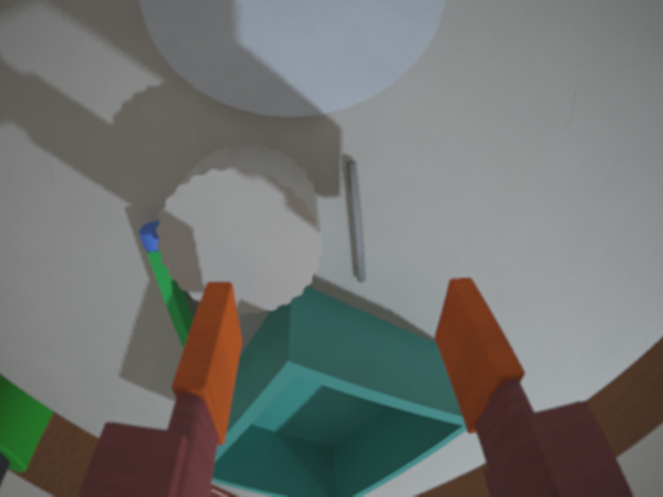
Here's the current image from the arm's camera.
Who is nearer to the camera, the cap seen at x=243, y=227 or pixel x=421, y=265?
Answer:
The cap seen at x=243, y=227 sits closer.
Compute the depth of the tray seen at x=325, y=421 in camera coordinates. (in m)
Answer:
About 0.201 m.
Give me the range from the camera to pixel x=224, y=17. (in m)
Answer:
0.095 m, roughly.
dist the cap seen at x=243, y=227 to pixel x=315, y=471? (in m)
Answer:
Around 0.170 m.
Quick one: the pencil seen at x=166, y=283 or pixel x=250, y=202, which is farther out from the camera?
Answer:
The pencil seen at x=166, y=283, I'd say.
How far is pixel x=315, y=471 from where the picture was taken? (in m)
Answer:
0.195 m from the camera.
